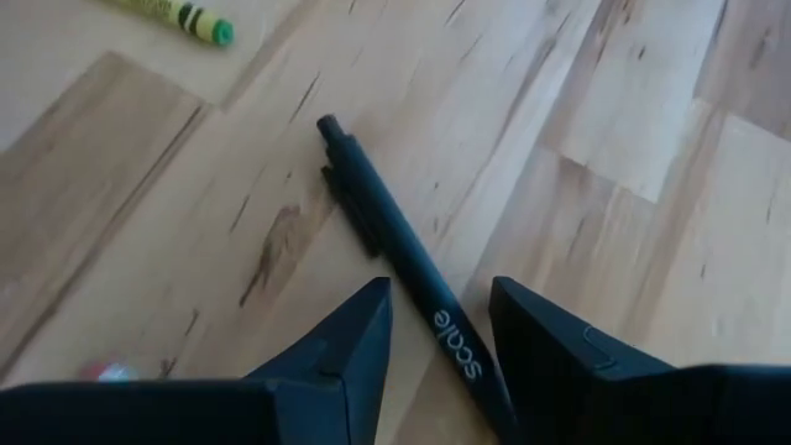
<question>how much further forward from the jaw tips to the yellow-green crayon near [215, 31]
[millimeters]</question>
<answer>33 mm</answer>
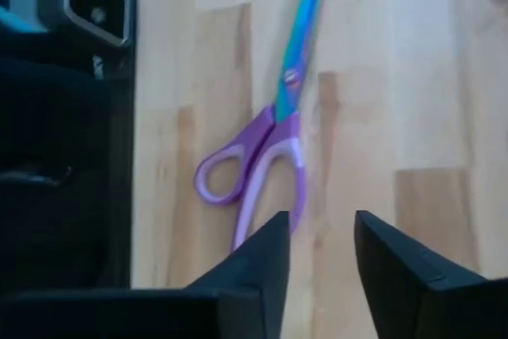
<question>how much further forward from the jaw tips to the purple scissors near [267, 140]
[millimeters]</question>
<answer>100 mm</answer>
